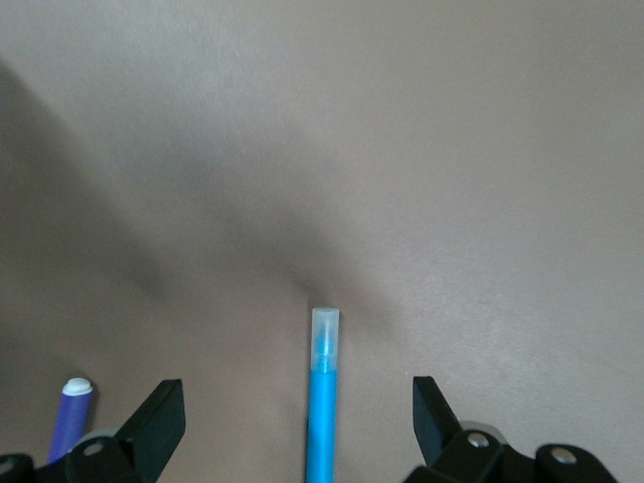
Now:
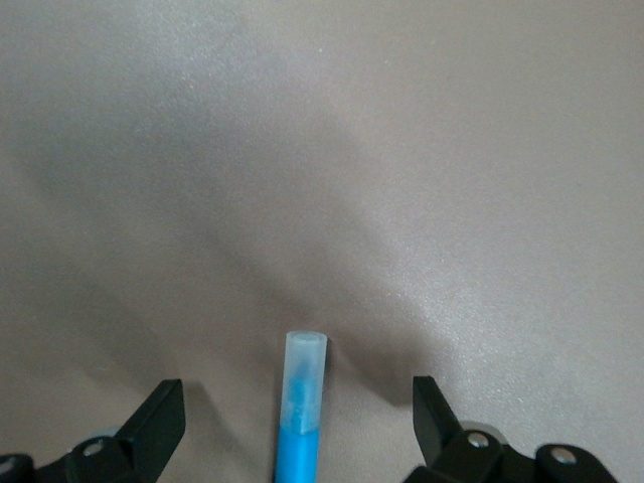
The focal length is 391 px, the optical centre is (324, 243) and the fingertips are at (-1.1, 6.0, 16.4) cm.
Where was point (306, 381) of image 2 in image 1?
[326, 338]
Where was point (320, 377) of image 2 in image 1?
[336, 336]
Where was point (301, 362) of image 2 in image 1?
[322, 327]
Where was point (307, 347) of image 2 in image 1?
[326, 316]
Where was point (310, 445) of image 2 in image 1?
[331, 380]
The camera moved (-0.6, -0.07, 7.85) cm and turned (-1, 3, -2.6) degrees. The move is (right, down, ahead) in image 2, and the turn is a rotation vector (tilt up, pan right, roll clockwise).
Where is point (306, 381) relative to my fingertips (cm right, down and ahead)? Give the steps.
In image 1: (326, 338)
Lens distortion: small
With the camera's turn undone = (326, 338) rotated by (1, -3, 2.6) degrees = (301, 330)
Disparity in y = 330 - 381 = -51 px
Pixels from centre = 330 - 243 = 87 px
Depth = (focal length · move down - pixels from centre · move ahead) / disparity = (391 · (-0.07) - 87 · 7.85) / (-51) = (-27.37 - 682.95) / (-51) = -710.32 / (-51) = 13.9 cm
Right of the camera = (x - centre x) · depth / focal length = (306 - 324) · 13.9 / 391 = -0.6 cm
Down from the camera = (y - centre y) · depth / focal length = (381 - 243) · 13.9 / 391 = 4.9 cm
From the fingertips = (right, down, depth) - fingertips = (-0.6, 4.9, 13.9) - (-1.1, 6.0, 16.4) = (0.5, -1.1, -2.5) cm
Is that point where the fingertips would close? maybe
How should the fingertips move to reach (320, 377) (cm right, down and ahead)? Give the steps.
In image 1: (336, 336)
Lens distortion: small
With the camera's turn undone = (336, 336) rotated by (1, -3, 2.6) degrees = (311, 329)
Disparity in y = 329 - 377 = -48 px
Pixels from centre = 329 - 243 = 86 px
Depth = (focal length · move down - pixels from centre · move ahead) / disparity = (391 · (-0.07) - 86 · 7.85) / (-48) = (-27.37 - 675.1) / (-48) = -702.47 / (-48) = 14.6 cm
Right of the camera = (x - centre x) · depth / focal length = (320 - 324) · 14.6 / 391 = -0.1 cm
Down from the camera = (y - centre y) · depth / focal length = (377 - 243) · 14.6 / 391 = 5.0 cm
From the fingertips = (right, down, depth) - fingertips = (-0.1, 5.0, 14.6) - (-1.1, 6.0, 16.4) = (1.0, -1.0, -1.8) cm
Is that point where the fingertips would close? maybe
